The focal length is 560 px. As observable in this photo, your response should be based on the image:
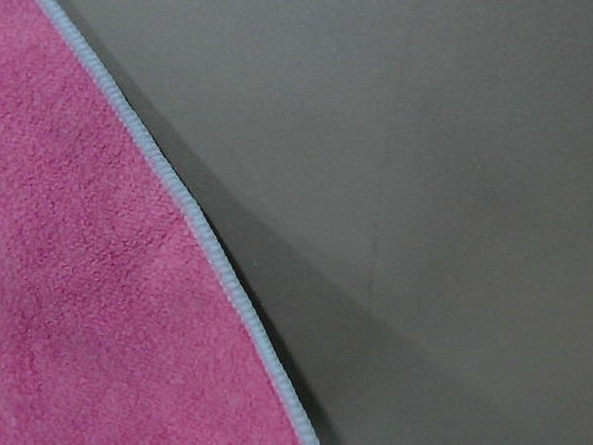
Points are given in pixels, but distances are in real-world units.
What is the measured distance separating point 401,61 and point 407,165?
33mm

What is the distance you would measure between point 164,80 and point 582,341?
0.534ft

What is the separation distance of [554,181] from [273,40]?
0.331ft

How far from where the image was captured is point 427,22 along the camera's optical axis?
17.9 cm

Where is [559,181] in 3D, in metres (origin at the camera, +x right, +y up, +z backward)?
(0.080, 0.013, -0.173)

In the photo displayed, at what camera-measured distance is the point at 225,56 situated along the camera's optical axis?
19.4 centimetres

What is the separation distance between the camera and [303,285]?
0.635 feet

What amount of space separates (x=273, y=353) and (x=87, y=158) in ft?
0.320

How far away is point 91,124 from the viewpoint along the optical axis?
0.671 ft

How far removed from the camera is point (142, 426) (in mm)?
200

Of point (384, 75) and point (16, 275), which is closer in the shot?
point (384, 75)

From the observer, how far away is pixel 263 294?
0.197m

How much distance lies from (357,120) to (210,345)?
9.2 centimetres

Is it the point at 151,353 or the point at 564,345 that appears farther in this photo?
the point at 151,353

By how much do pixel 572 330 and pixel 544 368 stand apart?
0.048 feet

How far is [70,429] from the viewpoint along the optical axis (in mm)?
207

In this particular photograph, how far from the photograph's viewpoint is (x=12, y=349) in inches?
8.40

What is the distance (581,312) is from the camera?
0.572 feet

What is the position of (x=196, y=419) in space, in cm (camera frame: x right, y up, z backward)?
(-3.5, -6.8, -19.5)

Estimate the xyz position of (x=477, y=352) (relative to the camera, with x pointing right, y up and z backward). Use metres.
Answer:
(0.058, -0.042, -0.182)

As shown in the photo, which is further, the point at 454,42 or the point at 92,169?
the point at 92,169
